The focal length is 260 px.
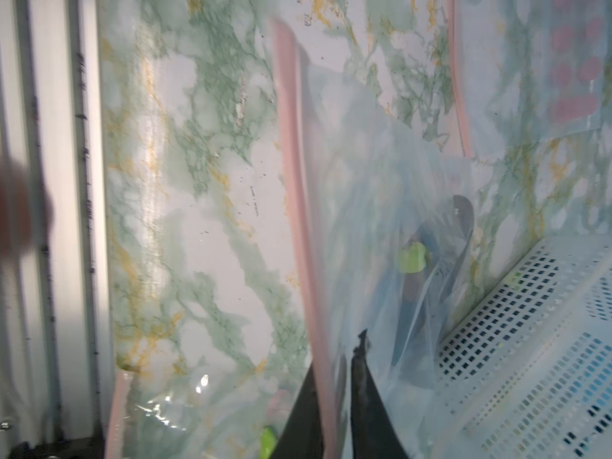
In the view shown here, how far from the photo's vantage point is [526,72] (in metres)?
0.303

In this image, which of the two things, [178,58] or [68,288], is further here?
[68,288]

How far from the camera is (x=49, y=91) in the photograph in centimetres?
21.6

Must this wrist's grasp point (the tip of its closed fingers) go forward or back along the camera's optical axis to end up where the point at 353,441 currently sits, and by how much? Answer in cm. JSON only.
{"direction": "back", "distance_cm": 3.0}

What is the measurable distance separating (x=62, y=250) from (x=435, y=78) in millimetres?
398

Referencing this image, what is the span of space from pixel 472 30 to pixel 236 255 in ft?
1.167

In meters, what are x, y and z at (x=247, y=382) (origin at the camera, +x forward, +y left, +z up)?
(0.304, 0.065, -0.163)

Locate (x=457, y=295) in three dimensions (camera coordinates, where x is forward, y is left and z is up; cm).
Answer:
(34.2, -21.3, -8.6)

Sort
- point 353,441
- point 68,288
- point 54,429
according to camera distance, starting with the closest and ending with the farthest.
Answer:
point 353,441 → point 68,288 → point 54,429

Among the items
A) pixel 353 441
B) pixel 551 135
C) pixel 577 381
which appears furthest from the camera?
pixel 577 381

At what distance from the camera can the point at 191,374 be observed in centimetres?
28.6

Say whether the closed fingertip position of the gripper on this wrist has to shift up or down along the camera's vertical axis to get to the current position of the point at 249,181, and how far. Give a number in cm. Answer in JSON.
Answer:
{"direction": "up", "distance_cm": 9.4}

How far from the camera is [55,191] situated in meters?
0.230

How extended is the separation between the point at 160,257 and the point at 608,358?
2.047 ft

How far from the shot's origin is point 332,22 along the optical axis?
0.799ft

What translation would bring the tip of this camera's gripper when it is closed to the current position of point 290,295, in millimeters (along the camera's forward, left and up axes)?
(198, 25, -21)

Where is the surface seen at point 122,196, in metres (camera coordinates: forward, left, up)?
(0.240, 0.158, 0.027)

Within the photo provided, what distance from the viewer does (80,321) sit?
25.3 cm

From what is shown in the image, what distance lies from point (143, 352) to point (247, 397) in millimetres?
120

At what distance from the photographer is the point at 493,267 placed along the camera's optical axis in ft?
1.168

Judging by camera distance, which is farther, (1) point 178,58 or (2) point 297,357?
(2) point 297,357

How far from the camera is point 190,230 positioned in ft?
0.840

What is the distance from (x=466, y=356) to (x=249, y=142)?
0.338 m

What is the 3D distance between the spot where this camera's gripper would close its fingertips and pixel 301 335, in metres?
0.223

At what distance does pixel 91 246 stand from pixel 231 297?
4.99 inches

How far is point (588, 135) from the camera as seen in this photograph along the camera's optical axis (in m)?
0.351
